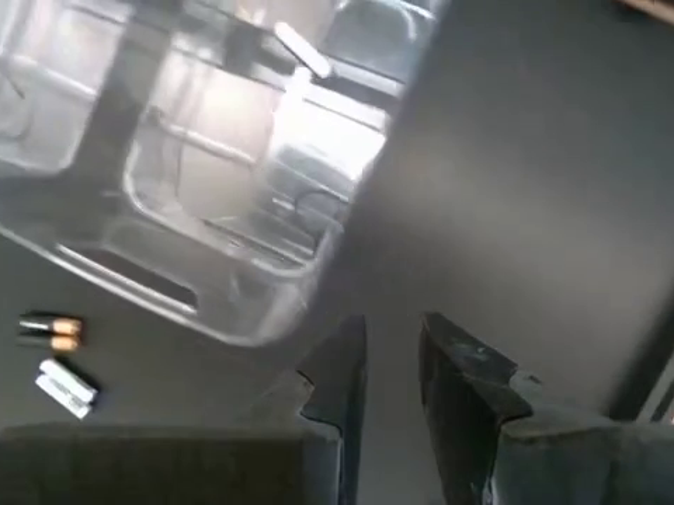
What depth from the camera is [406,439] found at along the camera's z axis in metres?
0.304

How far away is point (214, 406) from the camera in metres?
0.315

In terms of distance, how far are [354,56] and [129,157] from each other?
162 mm

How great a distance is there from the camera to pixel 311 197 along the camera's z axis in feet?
0.969

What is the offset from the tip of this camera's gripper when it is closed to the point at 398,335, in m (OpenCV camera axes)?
(0.027, 0.036, 0.189)

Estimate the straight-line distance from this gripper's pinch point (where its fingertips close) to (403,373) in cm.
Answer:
20.4

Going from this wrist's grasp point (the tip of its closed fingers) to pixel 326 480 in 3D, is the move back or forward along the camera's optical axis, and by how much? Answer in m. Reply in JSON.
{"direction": "back", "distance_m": 0.049}

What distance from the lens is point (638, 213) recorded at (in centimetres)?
27.7

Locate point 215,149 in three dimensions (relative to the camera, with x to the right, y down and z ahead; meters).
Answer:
(-0.079, -0.067, 0.299)

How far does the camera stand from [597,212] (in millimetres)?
279

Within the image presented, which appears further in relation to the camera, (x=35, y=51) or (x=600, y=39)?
(x=35, y=51)

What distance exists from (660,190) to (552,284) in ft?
0.285

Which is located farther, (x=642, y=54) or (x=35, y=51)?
(x=35, y=51)

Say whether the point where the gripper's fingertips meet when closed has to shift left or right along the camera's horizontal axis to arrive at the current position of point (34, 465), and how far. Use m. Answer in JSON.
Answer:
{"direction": "left", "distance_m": 0.036}

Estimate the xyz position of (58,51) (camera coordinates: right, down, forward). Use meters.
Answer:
(-0.185, -0.134, 0.303)

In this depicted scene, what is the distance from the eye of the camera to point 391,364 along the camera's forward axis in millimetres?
300

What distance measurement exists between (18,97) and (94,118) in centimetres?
5.5

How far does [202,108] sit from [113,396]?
0.686 ft

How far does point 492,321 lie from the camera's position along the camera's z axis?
292 millimetres

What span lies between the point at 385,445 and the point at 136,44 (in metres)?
0.314

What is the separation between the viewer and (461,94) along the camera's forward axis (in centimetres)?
28.1

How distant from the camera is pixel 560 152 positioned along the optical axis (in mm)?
278

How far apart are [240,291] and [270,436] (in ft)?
0.904

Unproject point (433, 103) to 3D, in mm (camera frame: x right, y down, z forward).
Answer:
(60, -93, 283)
